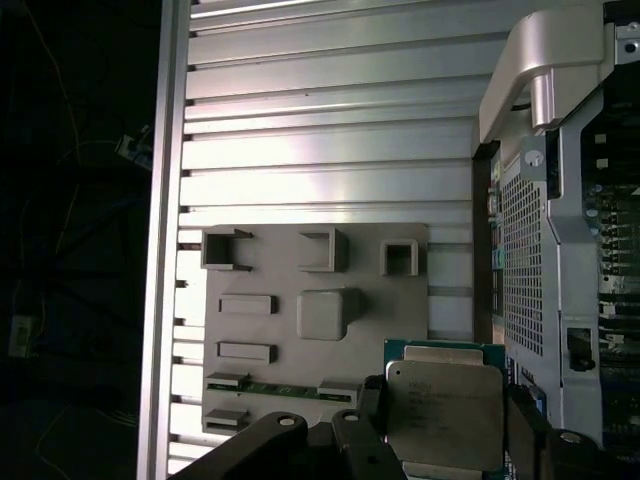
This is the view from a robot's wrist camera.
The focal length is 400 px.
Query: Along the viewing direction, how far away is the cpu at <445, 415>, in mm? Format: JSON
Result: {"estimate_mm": 150}
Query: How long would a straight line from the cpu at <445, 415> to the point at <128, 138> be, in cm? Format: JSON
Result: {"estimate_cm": 143.8}
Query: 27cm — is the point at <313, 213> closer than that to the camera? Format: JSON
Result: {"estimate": false}
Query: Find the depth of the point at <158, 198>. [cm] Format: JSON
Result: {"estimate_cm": 42.4}
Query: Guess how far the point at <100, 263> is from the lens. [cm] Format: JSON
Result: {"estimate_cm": 131.7}
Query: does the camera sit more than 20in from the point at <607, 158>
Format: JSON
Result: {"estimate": false}
